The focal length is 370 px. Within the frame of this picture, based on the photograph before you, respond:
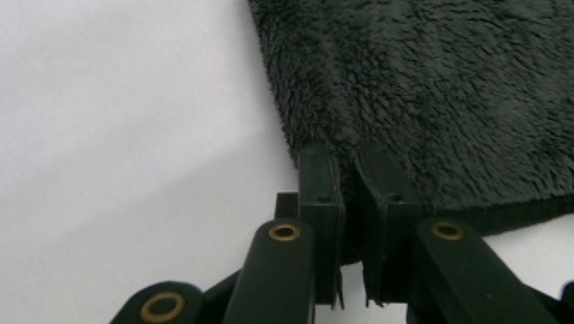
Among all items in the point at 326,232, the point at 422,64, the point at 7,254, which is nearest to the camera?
the point at 326,232

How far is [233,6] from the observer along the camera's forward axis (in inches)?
5.57

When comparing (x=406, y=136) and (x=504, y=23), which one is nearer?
(x=406, y=136)

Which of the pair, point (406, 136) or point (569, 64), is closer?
point (406, 136)

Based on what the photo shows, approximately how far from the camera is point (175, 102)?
125 mm

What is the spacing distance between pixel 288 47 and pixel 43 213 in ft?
0.283

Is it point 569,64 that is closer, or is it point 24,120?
point 24,120

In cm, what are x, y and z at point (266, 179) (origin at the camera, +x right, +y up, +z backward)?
(-0.6, -0.5, -12.0)

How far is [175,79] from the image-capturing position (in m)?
0.127

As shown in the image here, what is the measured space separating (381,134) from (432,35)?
4.8 cm

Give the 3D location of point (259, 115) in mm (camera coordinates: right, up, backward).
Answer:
(-9, 16, -127)

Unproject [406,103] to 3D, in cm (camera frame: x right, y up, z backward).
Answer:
(3.8, 1.8, -11.6)

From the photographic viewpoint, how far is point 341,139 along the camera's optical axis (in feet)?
0.343

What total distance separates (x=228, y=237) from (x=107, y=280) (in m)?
0.034

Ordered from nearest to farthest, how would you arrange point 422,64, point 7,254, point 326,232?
point 326,232, point 7,254, point 422,64

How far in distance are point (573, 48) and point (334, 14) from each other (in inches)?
3.89

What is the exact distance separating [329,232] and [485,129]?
7.7 cm

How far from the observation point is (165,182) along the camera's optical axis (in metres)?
0.115

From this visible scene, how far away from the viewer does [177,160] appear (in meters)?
0.118

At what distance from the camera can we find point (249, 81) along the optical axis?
0.131m

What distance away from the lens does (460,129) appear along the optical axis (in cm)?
11.6

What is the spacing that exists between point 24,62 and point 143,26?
39 mm

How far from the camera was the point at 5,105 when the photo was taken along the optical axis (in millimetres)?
115
